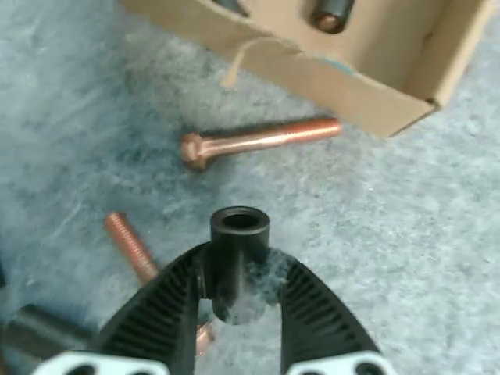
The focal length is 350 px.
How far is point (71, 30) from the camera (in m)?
0.177
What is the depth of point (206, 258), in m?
0.111
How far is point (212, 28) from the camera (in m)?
0.145
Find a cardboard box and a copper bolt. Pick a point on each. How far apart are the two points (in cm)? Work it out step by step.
Cardboard box: at (391, 69), depth: about 17.4 cm
Copper bolt: at (198, 148), depth: about 15.7 cm
Gap across the image: about 10.1 cm
Depth gap = 17.4 - 15.7 = 1.7 cm
Distance = sqrt(gap across the image^2 + depth gap^2) = sqrt(10.1^2 + 1.7^2) = 10.2 cm
